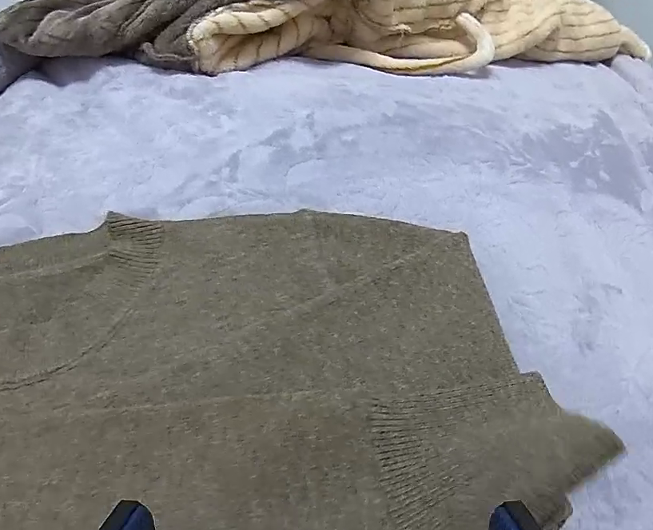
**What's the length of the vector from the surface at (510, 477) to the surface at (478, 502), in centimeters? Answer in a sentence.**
Between the surface at (510, 477) and the surface at (478, 502), the distance is 1.6 centimeters.

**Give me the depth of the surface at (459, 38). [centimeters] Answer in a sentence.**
The surface at (459, 38) sits 48.2 centimeters from the camera.

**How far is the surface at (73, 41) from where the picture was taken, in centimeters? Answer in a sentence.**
The estimated depth of the surface at (73, 41) from the camera is 41.0 centimeters.

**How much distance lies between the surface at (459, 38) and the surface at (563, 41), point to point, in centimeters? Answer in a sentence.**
The straight-line distance between the surface at (459, 38) and the surface at (563, 41) is 16.5 centimeters.

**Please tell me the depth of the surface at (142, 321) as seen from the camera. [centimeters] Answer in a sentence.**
The estimated depth of the surface at (142, 321) from the camera is 21.6 centimeters.

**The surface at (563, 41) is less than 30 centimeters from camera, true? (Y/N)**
N

